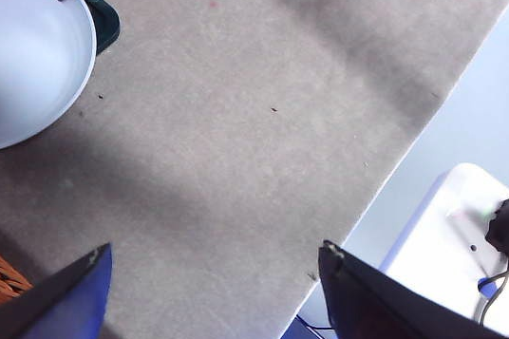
**Question:** So in this frame, is the plate at column 21, row 55 off to the right or the left of the gripper? Format: JSON
**Answer:** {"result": "left"}

**Question:** would the gripper's fingertips end up beyond the plate at column 21, row 55 after going 0.1 m forward? Format: JSON
**Answer:** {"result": false}

